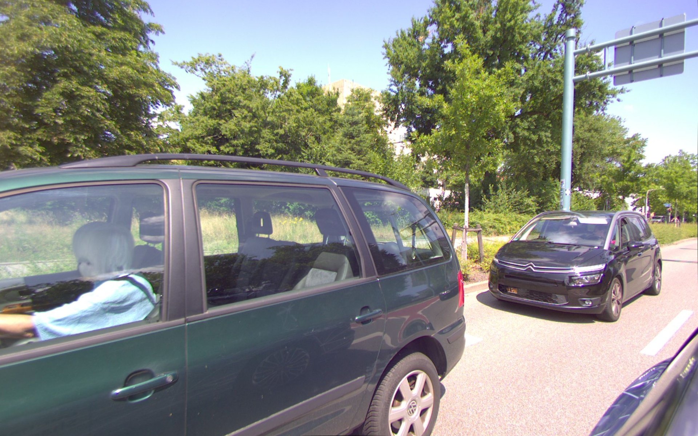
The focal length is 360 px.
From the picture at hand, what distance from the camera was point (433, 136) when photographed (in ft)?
28.1

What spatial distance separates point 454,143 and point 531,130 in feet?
56.6

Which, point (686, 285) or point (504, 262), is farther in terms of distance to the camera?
point (686, 285)

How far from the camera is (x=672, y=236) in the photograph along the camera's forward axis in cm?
1971

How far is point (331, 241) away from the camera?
380 centimetres

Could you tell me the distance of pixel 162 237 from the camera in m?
2.26

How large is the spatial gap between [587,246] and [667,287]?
13.3 ft

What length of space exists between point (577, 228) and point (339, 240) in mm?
6431

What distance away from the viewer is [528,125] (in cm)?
2276

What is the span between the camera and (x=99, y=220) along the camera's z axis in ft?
5.04

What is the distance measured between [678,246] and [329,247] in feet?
73.0

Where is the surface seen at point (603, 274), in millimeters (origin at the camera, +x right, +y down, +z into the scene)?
(3642, 825, 5078)

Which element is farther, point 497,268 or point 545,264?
point 497,268

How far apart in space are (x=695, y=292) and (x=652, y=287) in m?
1.07

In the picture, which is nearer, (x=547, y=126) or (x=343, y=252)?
(x=343, y=252)

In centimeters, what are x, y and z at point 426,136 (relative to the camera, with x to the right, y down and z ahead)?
(196, -176, 857)

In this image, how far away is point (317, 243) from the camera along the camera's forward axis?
366cm

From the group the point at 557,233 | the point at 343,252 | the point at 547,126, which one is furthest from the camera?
the point at 547,126

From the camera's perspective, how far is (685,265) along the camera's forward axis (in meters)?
11.1

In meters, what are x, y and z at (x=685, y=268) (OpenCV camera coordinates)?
(9.92, 1.52, 10.48)

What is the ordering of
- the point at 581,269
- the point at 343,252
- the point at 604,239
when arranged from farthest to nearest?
the point at 604,239, the point at 581,269, the point at 343,252

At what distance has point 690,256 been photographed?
13670 millimetres

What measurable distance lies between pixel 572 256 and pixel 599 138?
32787mm
